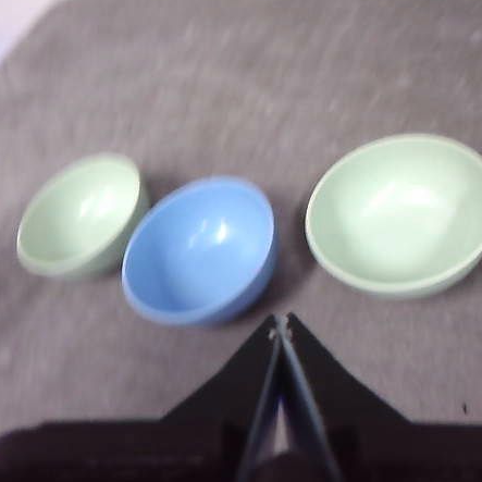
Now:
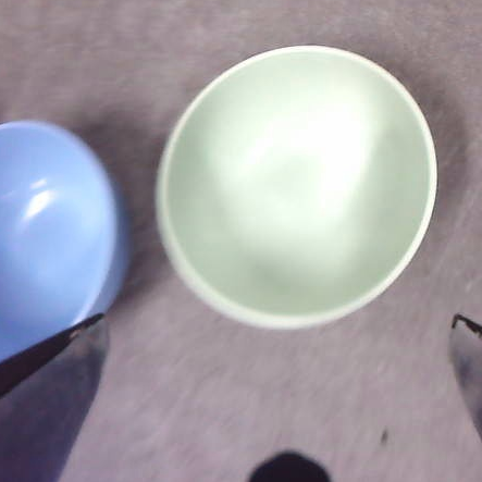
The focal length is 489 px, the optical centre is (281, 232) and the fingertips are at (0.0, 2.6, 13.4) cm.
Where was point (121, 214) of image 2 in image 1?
[275, 236]
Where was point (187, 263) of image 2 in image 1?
[321, 257]
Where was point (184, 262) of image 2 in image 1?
[321, 256]
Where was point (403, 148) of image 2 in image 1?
[478, 201]
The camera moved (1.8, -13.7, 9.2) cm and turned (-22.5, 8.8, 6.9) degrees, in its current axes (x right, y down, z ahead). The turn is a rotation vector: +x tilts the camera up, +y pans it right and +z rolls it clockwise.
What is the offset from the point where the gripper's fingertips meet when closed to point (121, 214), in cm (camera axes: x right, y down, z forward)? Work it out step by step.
In image 1: (275, 236)
Lens distortion: small
With the camera's turn undone = (275, 236) rotated by (22.5, -8.8, -6.9) degrees = (183, 38)
Disparity in y = 38 - 214 = -176 px
Pixels from centre = 38 - 232 = -194 px
Depth = (focal length * move down - pixels from centre * move ahead) / disparity = (489 * (-13.7) - (-194) * 9.2) / (-176) = (-6699.3 - (-1784.8)) / (-176) = -4914.5 / (-176) = 27.9 cm
Right of the camera = (x - centre x) * depth / focal length = (121 - 281) * 27.9 / 489 = -9.1 cm
Down from the camera = (y - centre y) * depth / focal length = (214 - 232) * 27.9 / 489 = -1.0 cm
Offset = (right, down, depth) - fingertips = (-9.1, -1.0, 27.9) - (0.0, 2.6, 13.4) = (-9.1, -3.6, 14.5) cm
Between the fingers? no
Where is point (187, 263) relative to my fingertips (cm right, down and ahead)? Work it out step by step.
In image 1: (321, 257)
Lens distortion: small
With the camera's turn undone = (321, 257) rotated by (22.5, -8.8, -6.9) degrees = (236, 58)
Disparity in y = 58 - 263 = -205 px
Pixels from centre = 58 - 232 = -174 px
Depth = (focal length * move down - pixels from centre * move ahead) / disparity = (489 * (-13.7) - (-174) * 9.2) / (-205) = (-6699.3 - (-1600.8)) / (-205) = -5098.5 / (-205) = 24.9 cm
Right of the camera = (x - centre x) * depth / focal length = (187 - 281) * 24.9 / 489 = -4.8 cm
Down from the camera = (y - centre y) * depth / focal length = (263 - 232) * 24.9 / 489 = 1.6 cm
Offset = (right, down, depth) - fingertips = (-4.8, 1.6, 24.9) - (0.0, 2.6, 13.4) = (-4.8, -1.0, 11.5) cm
Between the fingers? no
